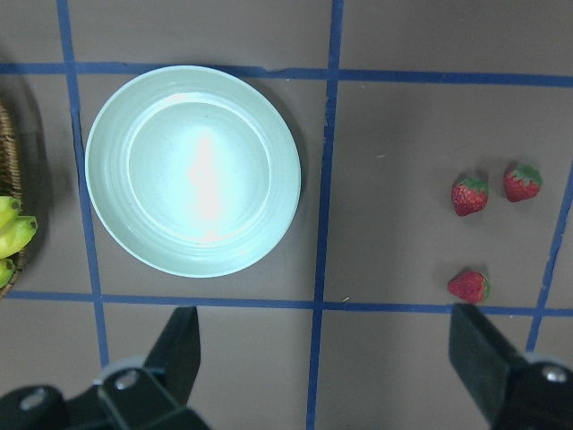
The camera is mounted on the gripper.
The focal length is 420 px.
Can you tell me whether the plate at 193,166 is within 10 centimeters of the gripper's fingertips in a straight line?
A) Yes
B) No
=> B
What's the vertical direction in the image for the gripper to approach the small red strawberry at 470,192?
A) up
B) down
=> A
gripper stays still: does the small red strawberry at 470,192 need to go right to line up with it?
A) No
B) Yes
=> A
